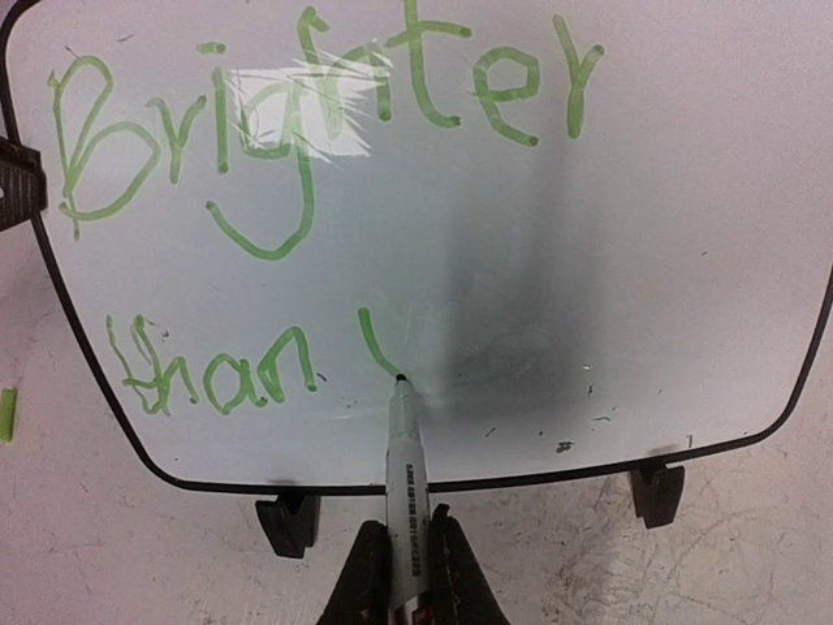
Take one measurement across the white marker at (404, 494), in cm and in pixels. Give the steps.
Actual size ≈ 1.0 cm
Opposite edges: (385, 494), (428, 494)
Size in pixels = 428 - 385 = 43 px
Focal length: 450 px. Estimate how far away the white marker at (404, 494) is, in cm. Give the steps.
Depth = focal length × actual size / size in pixels = 450 × 1.0 / 43 = 10.5 cm
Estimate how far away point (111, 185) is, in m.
0.111
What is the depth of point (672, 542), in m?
0.163
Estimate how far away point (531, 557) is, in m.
0.171
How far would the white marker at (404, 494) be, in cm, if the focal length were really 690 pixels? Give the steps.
Depth = focal length × actual size / size in pixels = 690 × 1.0 / 43 = 16.0 cm
